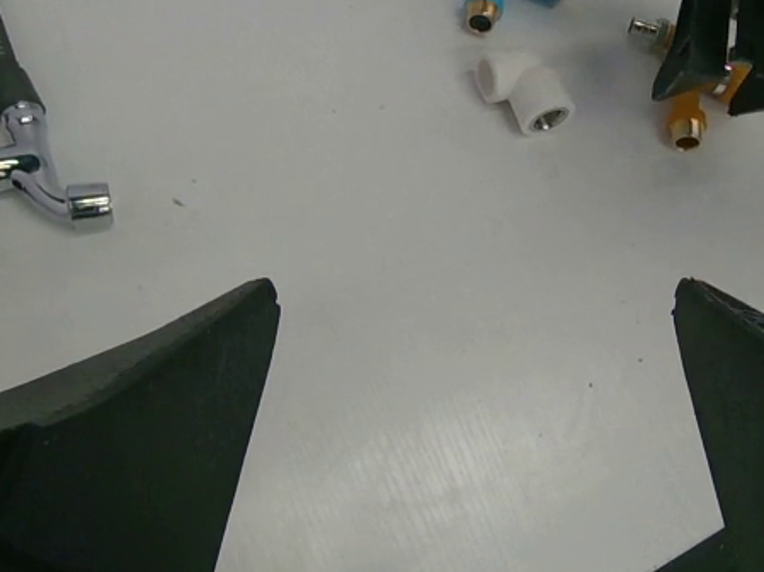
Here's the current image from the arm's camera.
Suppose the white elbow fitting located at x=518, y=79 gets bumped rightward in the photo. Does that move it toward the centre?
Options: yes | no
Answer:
no
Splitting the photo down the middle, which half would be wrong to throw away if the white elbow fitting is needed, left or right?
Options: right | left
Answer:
right
